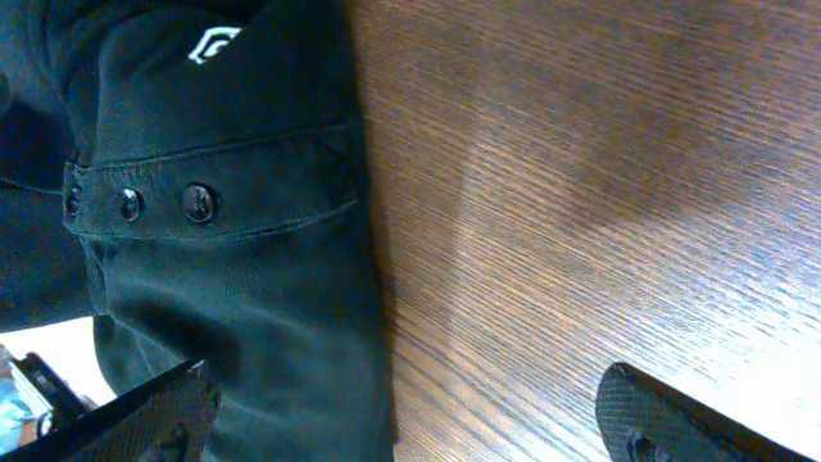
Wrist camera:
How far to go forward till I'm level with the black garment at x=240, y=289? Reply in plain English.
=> Close to 2.1 in.
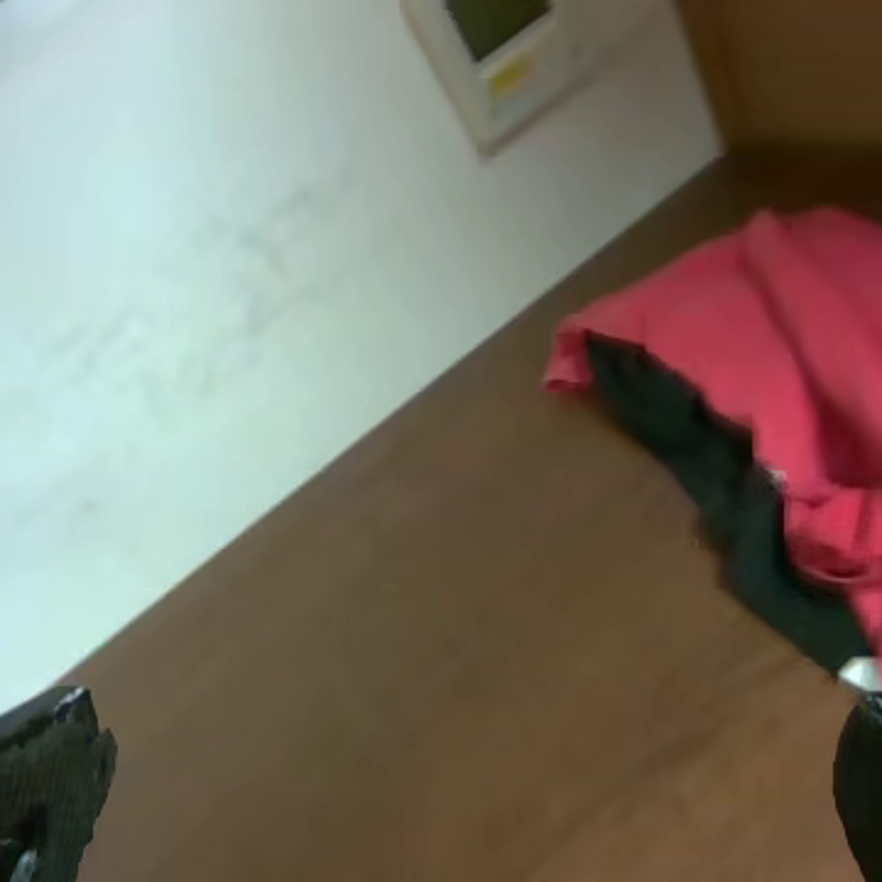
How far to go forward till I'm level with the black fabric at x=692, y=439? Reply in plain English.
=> Close to 13.3 in.
